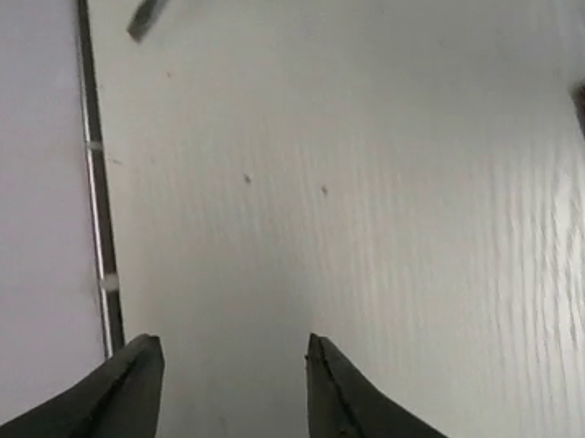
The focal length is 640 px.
**Compute the norm of the vector from pixel <419, 123> to pixel <479, 363>. (in millimetres) Format: JSON**
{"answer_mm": 101}

**Let me know the depth of pixel <149, 402>. (in millimetres) Format: JSON**
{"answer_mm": 127}

**Is the separation between pixel <8, 74> and the camera under 220 mm? Format: JSON**
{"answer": false}

